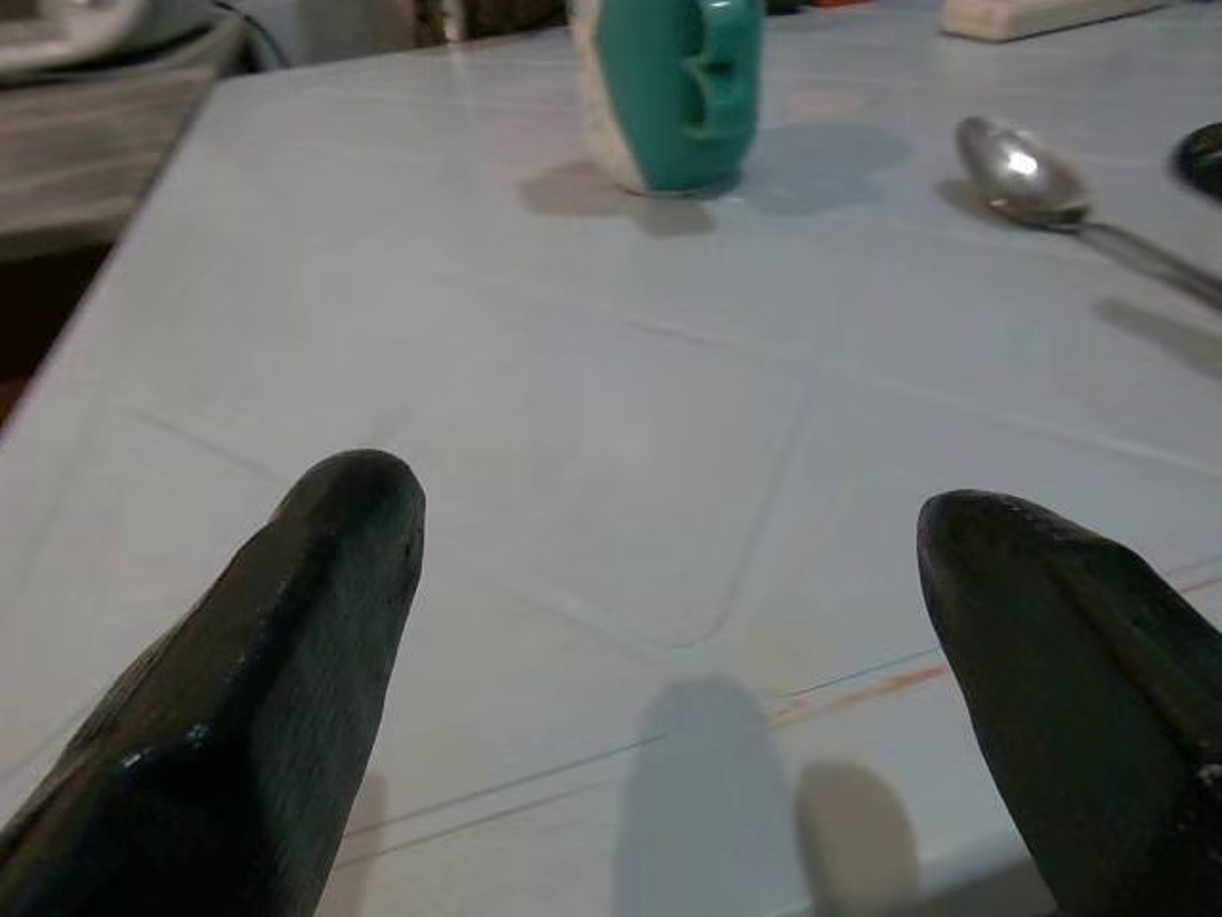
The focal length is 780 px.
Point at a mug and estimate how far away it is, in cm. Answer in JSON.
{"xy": [678, 86], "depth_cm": 29.6}
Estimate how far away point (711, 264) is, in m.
0.287
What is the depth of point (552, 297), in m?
0.275
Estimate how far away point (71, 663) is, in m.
0.157
